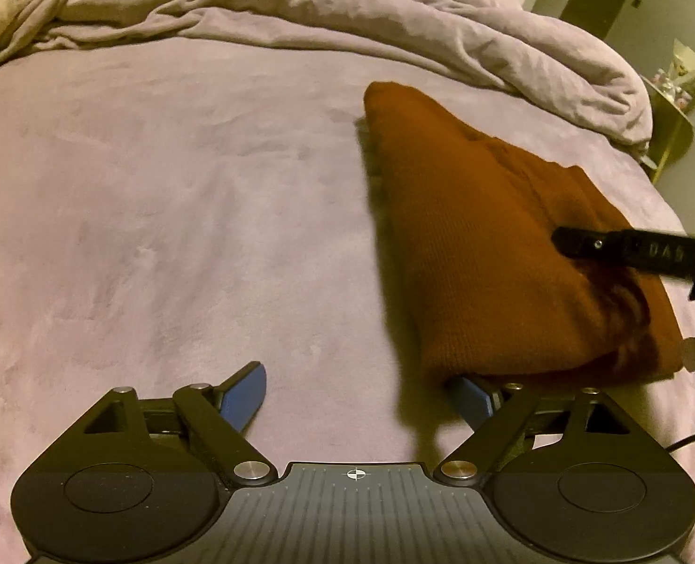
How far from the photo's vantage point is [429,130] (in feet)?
0.733

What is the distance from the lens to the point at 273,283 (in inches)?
7.32

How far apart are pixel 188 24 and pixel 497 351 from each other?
1.883ft

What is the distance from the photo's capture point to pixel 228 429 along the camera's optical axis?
0.076 meters

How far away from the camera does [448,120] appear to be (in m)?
0.257

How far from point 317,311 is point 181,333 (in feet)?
0.232

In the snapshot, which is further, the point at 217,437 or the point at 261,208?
the point at 261,208

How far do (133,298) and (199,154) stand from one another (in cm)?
13.0

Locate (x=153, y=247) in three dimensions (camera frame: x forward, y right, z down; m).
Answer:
(0.183, -0.113, -0.020)

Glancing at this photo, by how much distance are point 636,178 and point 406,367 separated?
24.61 inches

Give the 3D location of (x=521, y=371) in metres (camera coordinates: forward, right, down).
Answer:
(0.128, 0.071, 0.036)

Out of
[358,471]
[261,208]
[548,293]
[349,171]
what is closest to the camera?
[358,471]

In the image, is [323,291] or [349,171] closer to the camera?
[323,291]

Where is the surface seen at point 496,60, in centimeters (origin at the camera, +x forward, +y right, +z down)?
(45.1, 24.0, -36.0)

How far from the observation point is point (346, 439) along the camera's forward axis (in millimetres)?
145

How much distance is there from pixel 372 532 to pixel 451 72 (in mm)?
574

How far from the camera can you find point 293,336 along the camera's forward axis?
0.170 meters

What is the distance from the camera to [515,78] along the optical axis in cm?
46.6

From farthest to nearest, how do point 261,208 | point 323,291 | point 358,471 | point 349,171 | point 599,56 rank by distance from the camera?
point 599,56 > point 349,171 > point 261,208 > point 323,291 > point 358,471

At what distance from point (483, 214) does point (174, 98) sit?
0.995 ft

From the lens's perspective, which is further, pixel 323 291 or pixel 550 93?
pixel 550 93

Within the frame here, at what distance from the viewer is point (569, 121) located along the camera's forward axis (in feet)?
1.640

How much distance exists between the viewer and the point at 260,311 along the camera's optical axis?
174mm
